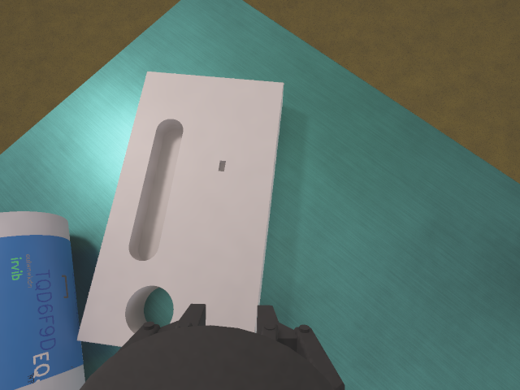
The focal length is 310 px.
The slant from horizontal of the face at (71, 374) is 85 deg.
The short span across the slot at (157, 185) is 2.0 cm.
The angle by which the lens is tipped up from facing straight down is 17 deg.
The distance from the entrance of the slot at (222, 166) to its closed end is 0.5 cm.
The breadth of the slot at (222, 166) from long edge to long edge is 0.4 cm.
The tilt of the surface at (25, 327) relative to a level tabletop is 46 deg.
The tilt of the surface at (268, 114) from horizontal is 0 deg.
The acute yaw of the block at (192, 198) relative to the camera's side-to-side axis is 83 deg.
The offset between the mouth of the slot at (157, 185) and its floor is 1.5 cm.
